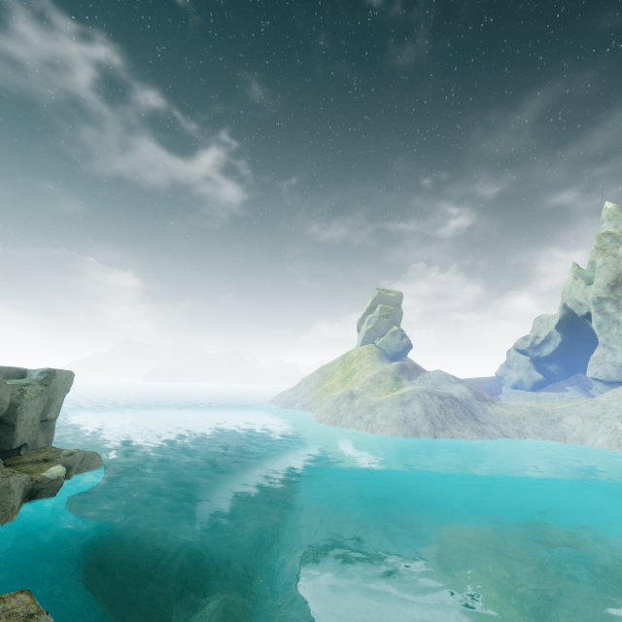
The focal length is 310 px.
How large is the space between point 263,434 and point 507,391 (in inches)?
1736

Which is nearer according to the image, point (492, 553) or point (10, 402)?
point (10, 402)

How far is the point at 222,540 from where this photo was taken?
23.2 metres

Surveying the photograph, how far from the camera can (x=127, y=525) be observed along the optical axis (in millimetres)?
20625

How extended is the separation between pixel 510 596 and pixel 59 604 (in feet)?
69.1

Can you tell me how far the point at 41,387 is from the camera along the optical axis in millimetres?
17953

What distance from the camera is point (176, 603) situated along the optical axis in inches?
709

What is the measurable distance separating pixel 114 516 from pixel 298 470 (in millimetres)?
18162

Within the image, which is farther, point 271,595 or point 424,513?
point 424,513

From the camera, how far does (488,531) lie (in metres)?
20.5

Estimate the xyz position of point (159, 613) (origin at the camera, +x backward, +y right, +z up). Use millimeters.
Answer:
(-17094, -8306, -16640)

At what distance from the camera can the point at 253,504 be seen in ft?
93.6

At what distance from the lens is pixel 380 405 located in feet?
115

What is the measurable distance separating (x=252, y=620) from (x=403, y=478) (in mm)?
14583

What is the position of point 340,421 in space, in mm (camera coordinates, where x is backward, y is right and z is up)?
(-36094, 3440, -12802)

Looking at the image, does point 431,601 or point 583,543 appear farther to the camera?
point 583,543

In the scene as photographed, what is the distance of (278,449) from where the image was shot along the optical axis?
39.7 m

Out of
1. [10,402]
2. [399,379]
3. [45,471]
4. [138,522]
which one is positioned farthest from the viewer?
[399,379]

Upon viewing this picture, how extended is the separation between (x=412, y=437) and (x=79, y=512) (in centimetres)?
3452

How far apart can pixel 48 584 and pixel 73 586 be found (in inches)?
39.8

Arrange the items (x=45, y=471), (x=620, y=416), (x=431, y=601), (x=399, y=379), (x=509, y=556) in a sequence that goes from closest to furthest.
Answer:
(x=45, y=471)
(x=431, y=601)
(x=509, y=556)
(x=620, y=416)
(x=399, y=379)

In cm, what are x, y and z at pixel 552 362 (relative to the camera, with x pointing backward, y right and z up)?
(-5609, 4356, -938)

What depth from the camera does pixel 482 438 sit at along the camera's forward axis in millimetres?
30250
